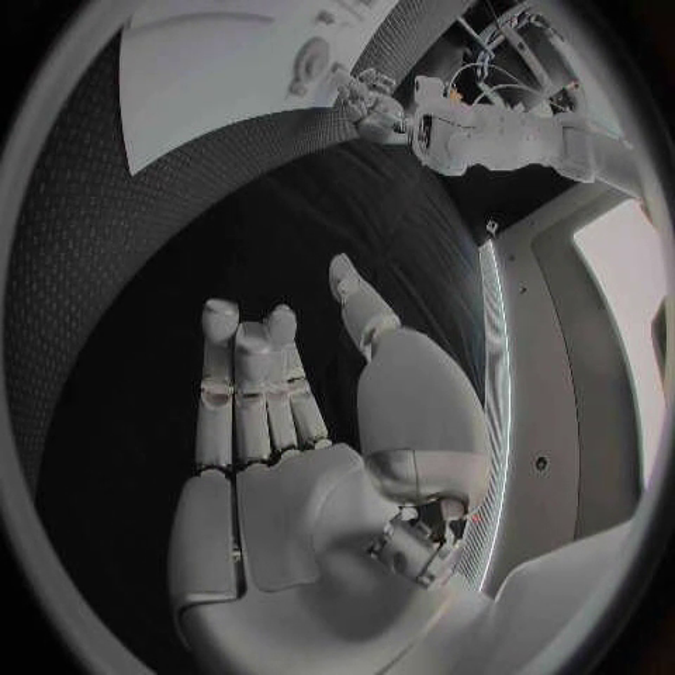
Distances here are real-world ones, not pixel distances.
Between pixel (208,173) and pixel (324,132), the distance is 34 cm.
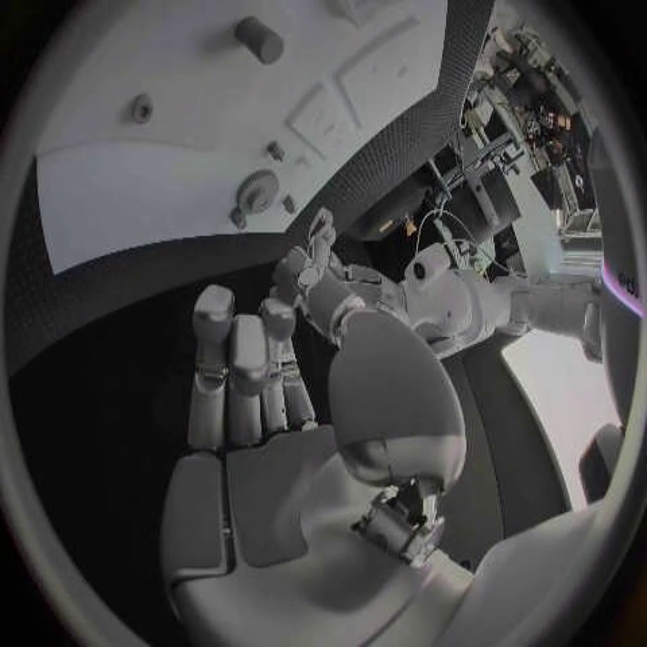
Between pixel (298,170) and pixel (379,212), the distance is 123 cm.
